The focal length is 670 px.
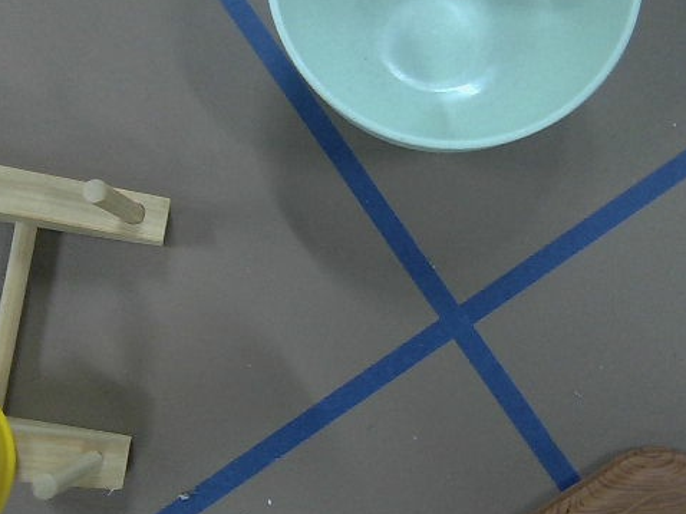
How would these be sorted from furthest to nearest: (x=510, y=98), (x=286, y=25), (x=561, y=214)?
1. (x=561, y=214)
2. (x=510, y=98)
3. (x=286, y=25)

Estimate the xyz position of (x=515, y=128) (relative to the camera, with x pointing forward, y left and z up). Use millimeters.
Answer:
(235, -61, 45)

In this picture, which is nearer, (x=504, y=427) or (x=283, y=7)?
(x=283, y=7)

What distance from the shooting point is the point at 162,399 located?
0.281m

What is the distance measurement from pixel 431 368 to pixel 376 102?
0.112 m

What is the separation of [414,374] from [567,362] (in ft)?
0.212

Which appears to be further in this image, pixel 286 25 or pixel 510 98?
pixel 510 98

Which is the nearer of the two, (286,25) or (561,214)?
(286,25)

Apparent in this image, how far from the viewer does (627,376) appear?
0.280m

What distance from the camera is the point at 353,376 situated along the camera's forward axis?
0.924 feet

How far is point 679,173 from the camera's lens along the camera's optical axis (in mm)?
289

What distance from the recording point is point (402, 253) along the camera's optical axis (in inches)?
11.29

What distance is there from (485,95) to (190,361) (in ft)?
0.550

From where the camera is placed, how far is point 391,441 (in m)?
0.278

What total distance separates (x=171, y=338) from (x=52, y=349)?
5.2 cm

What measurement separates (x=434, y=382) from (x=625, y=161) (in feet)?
0.414

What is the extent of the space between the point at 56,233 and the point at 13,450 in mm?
93

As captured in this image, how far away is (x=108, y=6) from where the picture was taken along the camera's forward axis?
0.298 metres

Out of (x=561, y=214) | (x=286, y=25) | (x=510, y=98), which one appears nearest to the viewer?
(x=286, y=25)

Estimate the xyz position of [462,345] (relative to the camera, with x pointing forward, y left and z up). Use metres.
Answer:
(0.283, -0.051, -0.037)

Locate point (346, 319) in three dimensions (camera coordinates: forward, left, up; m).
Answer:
(0.284, -0.002, -0.027)

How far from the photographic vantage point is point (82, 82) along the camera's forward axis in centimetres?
29.5

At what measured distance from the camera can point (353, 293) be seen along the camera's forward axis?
0.936ft
